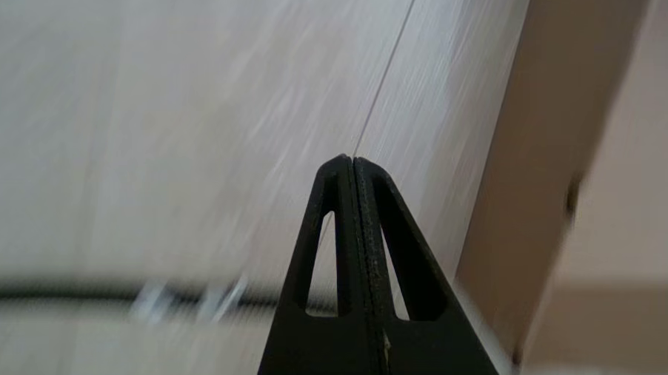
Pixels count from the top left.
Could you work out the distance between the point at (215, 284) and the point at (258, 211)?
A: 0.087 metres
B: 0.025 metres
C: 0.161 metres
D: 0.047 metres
A

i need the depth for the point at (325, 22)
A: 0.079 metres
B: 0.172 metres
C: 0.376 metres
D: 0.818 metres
C

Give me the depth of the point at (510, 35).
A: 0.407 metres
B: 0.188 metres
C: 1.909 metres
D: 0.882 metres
A

